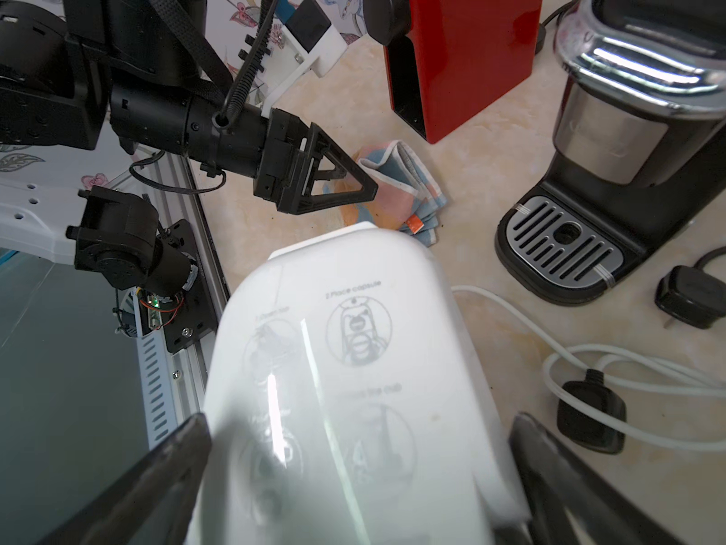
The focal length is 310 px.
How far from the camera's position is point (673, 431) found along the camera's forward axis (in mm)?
258

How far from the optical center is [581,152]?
190 millimetres

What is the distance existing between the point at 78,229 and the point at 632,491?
537mm

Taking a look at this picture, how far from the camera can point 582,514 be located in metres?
0.071

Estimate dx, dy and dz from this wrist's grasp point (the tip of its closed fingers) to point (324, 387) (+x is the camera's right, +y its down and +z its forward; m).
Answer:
(-0.010, -0.017, -0.009)

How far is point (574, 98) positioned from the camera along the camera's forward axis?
0.577 feet

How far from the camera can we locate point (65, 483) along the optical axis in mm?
370

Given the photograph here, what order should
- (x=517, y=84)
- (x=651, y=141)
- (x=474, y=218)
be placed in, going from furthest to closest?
(x=517, y=84), (x=474, y=218), (x=651, y=141)

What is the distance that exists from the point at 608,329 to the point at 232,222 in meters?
0.492

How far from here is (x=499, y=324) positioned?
32.1 cm

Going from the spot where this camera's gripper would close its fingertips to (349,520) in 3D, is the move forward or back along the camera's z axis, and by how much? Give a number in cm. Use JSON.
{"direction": "back", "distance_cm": 2.3}

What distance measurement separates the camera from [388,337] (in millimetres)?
89

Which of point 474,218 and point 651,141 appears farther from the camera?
point 474,218

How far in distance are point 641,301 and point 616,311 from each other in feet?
0.081

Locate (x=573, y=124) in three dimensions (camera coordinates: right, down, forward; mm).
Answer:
(129, -84, 185)

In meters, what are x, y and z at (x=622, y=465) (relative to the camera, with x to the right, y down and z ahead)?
(0.212, 0.147, 0.257)

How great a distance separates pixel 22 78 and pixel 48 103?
0.015 m

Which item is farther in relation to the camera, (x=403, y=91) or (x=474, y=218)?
(x=403, y=91)

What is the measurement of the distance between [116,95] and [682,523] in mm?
493

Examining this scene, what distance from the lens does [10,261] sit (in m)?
0.577

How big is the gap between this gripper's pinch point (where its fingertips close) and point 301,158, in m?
0.185

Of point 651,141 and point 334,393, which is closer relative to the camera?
point 334,393

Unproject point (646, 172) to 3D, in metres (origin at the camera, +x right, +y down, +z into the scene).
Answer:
(0.160, -0.053, 0.172)

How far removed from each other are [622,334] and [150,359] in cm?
54.6

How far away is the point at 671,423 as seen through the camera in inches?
10.23

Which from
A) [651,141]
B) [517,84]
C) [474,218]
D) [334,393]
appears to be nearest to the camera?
[334,393]

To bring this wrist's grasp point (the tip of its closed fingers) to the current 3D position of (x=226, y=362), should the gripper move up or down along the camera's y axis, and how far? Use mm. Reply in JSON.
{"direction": "up", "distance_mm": 19}
